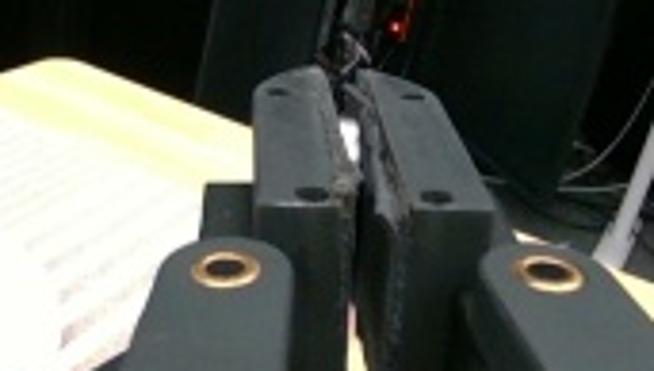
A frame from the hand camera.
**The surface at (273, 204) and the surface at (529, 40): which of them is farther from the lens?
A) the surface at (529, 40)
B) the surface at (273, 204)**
A) the surface at (529, 40)

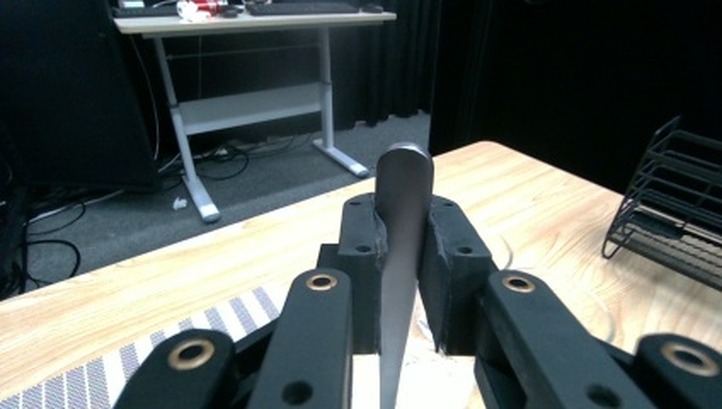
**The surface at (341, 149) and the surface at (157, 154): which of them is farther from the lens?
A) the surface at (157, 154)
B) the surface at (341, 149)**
B) the surface at (341, 149)

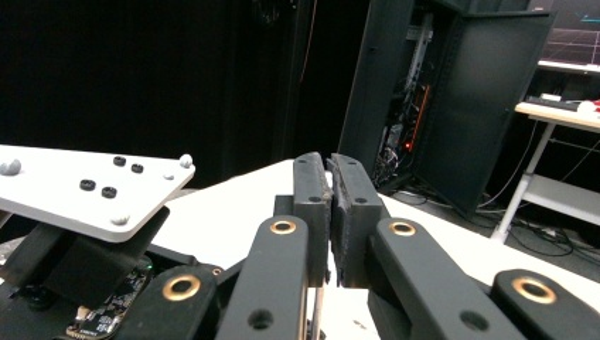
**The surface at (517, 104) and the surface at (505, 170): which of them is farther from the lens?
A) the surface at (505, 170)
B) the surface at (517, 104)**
A) the surface at (505, 170)

